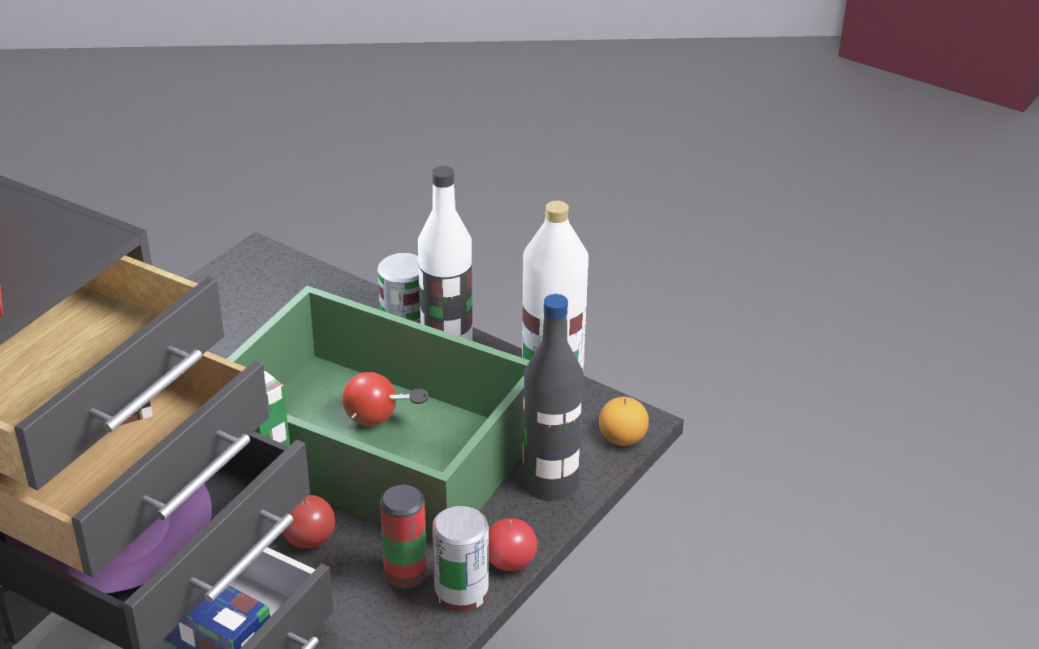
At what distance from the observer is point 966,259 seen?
400.4 cm

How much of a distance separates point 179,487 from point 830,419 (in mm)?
2135

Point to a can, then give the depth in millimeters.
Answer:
[460, 558], 1855 millimeters

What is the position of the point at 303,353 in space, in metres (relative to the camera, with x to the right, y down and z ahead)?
(-0.313, 0.042, 2.272)

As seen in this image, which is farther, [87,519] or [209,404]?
[209,404]

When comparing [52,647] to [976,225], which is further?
[976,225]

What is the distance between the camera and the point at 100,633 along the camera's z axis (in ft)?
5.30

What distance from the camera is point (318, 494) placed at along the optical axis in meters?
2.06

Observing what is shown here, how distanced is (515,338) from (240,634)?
6.558ft

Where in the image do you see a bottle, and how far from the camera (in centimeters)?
(446, 263), 220.2 centimeters

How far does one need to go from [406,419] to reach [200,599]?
591 millimetres

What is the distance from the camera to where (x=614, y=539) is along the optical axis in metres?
3.19

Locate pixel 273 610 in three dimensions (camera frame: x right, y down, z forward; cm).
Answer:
(-29.8, 34.6, 189.5)

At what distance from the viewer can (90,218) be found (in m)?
1.74

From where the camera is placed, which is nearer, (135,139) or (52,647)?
(52,647)

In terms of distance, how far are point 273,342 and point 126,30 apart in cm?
294.8

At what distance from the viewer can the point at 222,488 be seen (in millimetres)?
1794

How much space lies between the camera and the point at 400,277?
2.28 m

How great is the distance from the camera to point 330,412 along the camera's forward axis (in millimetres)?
2206
